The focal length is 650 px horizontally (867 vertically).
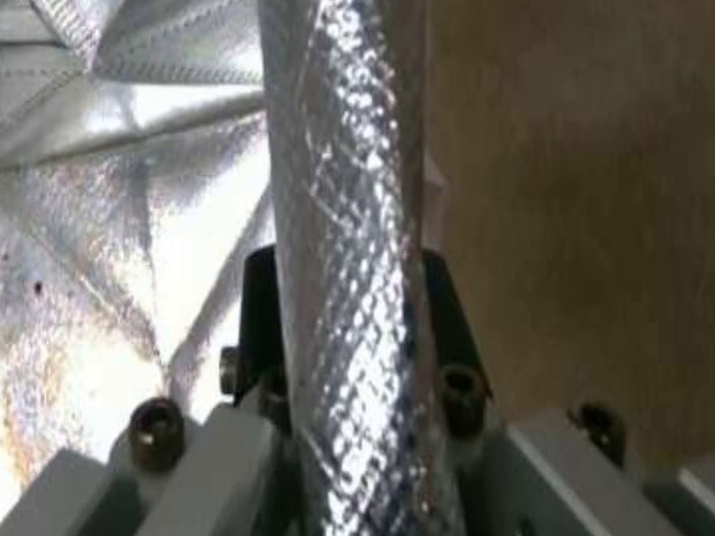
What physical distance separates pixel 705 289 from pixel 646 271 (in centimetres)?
5.2

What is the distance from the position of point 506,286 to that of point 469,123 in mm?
177

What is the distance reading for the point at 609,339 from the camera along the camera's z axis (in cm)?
65.5

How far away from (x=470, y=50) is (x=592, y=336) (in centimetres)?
32.9

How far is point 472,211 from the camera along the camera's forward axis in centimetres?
72.7

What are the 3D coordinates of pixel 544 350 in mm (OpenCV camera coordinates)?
(178, 59, 651)

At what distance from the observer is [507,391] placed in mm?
631

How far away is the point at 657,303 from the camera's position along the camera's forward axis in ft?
2.196

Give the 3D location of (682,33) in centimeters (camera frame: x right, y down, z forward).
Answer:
(39.4, -21.6, 82.0)

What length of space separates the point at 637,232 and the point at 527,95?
179 millimetres

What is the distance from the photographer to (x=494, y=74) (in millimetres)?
819

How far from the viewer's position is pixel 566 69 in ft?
2.663

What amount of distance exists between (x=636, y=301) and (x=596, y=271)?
4.1cm

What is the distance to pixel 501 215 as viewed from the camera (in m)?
0.724

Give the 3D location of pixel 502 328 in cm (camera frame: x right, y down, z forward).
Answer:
(14.1, 4.5, 66.3)

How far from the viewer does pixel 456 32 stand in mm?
856

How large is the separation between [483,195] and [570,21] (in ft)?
0.805

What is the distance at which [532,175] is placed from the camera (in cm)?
74.5
